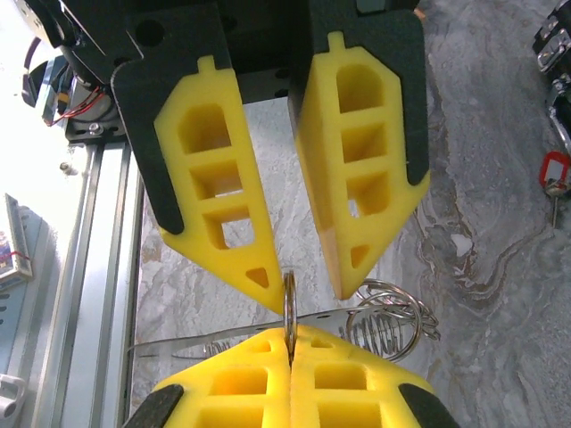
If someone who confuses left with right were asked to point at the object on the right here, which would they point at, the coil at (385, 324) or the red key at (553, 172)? the coil
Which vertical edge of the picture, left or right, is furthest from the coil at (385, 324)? left
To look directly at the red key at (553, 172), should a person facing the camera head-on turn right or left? left
